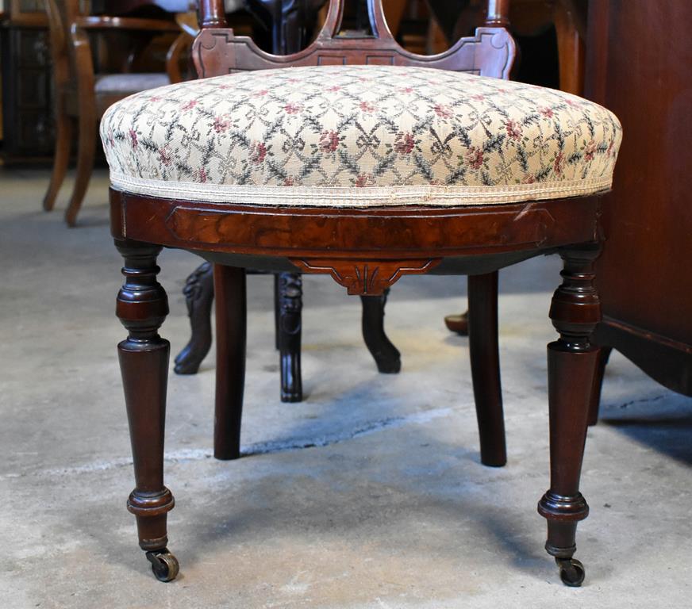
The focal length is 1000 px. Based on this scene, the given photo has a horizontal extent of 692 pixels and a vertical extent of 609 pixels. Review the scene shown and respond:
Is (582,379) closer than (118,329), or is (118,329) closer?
(582,379)

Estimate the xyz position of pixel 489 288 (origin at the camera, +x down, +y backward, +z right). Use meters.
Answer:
(-0.02, -1.26, 0.18)

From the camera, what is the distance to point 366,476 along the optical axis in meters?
1.28

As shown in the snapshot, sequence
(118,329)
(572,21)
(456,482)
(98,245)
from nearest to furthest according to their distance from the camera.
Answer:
(456,482) < (572,21) < (118,329) < (98,245)

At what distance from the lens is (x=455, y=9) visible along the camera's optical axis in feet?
6.69

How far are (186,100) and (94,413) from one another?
2.52 ft

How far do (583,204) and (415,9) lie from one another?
4.29 m

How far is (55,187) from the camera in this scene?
3945 millimetres

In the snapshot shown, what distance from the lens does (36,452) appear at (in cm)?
134

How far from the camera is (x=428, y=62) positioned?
1.17 meters

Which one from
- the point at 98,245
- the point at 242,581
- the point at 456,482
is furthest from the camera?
the point at 98,245

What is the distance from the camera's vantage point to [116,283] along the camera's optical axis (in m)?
2.52

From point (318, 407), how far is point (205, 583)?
23.8 inches

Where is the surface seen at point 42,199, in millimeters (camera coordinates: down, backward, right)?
(-453, -4301, -1308)

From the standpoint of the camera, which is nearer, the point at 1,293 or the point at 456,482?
the point at 456,482

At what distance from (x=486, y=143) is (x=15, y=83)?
5.62 m

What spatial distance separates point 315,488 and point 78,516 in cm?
28

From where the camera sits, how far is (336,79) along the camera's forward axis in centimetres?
88

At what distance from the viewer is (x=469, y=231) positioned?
2.76 feet

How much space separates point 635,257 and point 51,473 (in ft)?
2.69

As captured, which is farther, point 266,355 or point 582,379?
point 266,355

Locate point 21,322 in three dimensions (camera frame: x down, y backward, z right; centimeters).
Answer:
(4, -208, -68)

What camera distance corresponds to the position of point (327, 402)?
1.60m
